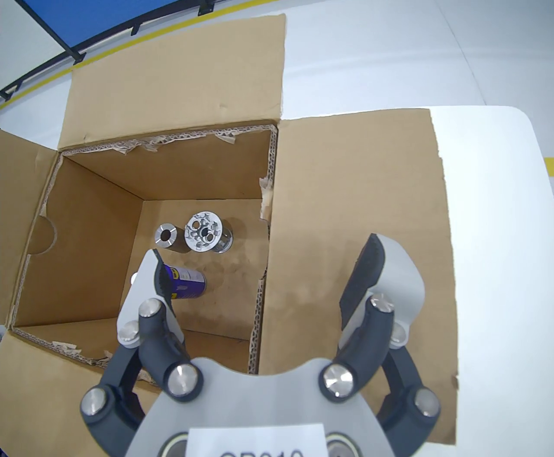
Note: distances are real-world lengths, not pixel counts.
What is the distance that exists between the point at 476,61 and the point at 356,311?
1.703 meters

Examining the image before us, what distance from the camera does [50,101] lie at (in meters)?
1.803

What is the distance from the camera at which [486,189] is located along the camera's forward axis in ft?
0.897

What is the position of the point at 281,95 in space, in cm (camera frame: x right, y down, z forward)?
(1.3, -12.3, 18.8)

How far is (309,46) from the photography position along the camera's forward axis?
1.261 meters

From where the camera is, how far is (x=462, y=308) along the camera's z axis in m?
0.251

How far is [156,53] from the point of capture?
9.07 inches

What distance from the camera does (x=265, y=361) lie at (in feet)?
0.466

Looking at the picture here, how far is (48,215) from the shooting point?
0.841 feet

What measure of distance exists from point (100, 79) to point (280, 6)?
75.20 inches

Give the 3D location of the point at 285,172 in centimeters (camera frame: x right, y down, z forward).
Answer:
(1.4, -4.6, 17.4)

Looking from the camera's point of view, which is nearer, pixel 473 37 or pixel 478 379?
pixel 478 379

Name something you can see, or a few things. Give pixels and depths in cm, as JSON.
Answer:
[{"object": "steel sleeve", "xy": [163, 236], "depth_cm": 31.5}, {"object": "blue can", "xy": [188, 284], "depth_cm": 27.9}]

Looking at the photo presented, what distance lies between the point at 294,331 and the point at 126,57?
359 millimetres

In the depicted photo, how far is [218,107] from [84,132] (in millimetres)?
186

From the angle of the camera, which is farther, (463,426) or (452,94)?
(452,94)

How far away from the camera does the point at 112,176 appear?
316 millimetres

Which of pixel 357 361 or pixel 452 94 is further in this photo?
pixel 452 94
